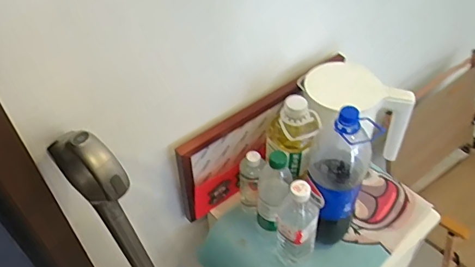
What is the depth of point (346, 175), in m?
0.703
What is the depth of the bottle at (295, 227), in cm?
75.7
